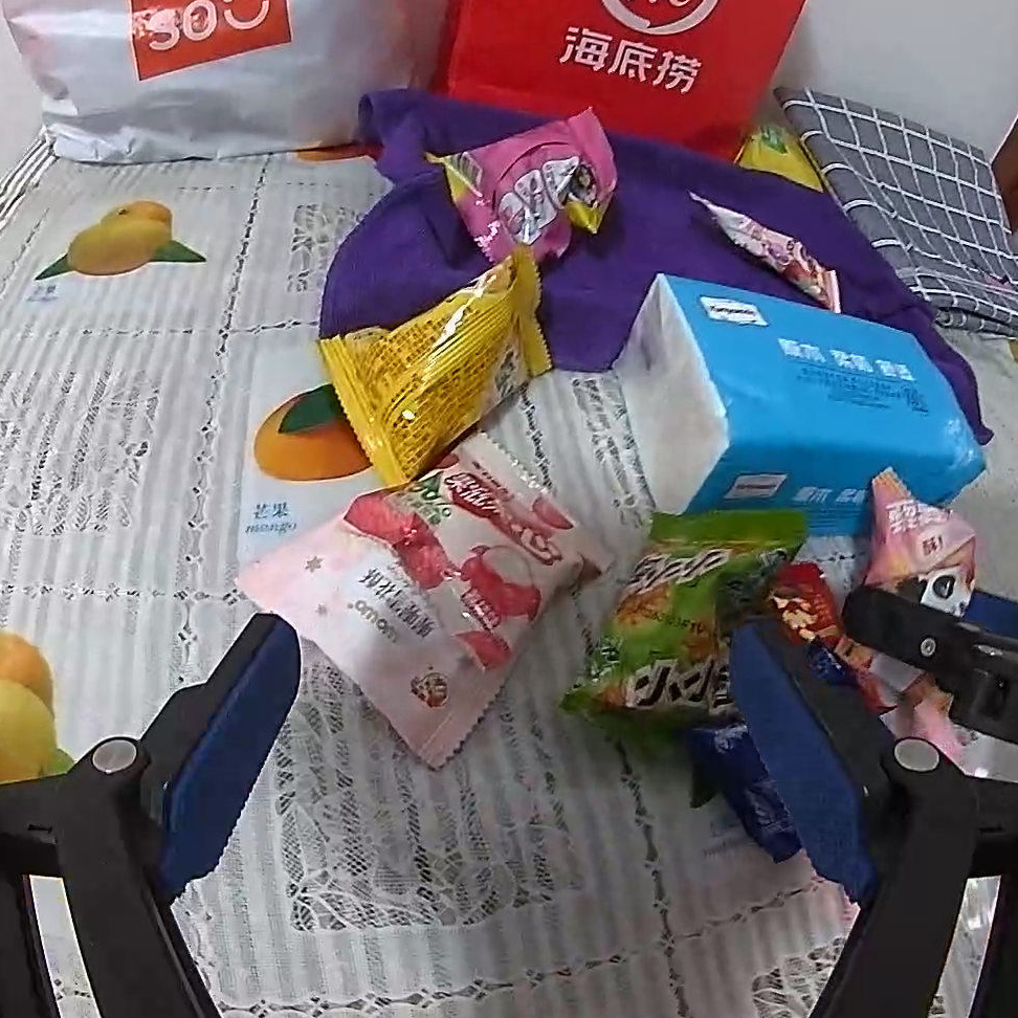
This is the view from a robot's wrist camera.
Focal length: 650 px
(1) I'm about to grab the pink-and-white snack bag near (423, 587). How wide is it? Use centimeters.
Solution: The pink-and-white snack bag near (423, 587): about 6.5 cm.
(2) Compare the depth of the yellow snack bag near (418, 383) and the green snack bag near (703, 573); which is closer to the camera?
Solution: That would be the green snack bag.
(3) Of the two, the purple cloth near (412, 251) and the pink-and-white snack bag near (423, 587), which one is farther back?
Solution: The purple cloth.
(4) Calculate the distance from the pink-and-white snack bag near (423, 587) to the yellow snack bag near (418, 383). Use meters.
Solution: About 0.069 m apart.
